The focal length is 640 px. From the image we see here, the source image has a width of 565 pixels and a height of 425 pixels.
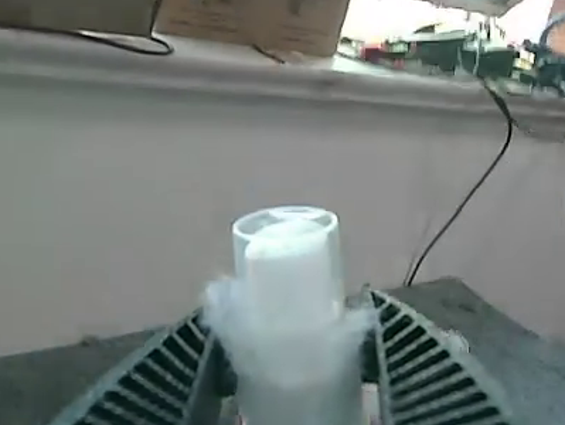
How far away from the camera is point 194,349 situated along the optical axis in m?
0.120

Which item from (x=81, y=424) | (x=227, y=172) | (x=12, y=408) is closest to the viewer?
(x=81, y=424)

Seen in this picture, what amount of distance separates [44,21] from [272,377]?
384mm

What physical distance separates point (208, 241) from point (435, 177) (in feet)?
0.957

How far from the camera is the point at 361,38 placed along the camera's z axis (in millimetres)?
741

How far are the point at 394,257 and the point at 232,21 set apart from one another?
0.331 meters

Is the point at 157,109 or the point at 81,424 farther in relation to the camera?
the point at 157,109

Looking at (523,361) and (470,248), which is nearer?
(523,361)

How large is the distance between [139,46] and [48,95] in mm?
76

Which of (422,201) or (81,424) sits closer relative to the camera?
(81,424)

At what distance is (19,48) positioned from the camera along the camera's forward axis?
0.425 meters

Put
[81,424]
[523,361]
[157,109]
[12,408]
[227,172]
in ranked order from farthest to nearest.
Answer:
[523,361] → [227,172] → [157,109] → [12,408] → [81,424]

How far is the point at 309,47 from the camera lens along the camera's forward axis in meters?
0.642

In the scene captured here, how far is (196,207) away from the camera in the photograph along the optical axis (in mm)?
565

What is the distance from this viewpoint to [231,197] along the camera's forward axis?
58.2 centimetres

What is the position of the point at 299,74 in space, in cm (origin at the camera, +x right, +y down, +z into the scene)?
(1.5, -12.2, 56.3)

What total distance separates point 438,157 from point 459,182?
58 millimetres

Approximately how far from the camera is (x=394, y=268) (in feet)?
2.492

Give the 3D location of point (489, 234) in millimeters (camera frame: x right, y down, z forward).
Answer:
(273, 29, 845)

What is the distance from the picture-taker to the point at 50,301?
0.520m

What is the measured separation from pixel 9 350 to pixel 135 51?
0.259 meters

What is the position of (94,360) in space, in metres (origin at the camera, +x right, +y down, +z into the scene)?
(-0.156, 0.123, 0.531)

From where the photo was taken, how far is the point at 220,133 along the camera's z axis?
1.799 feet
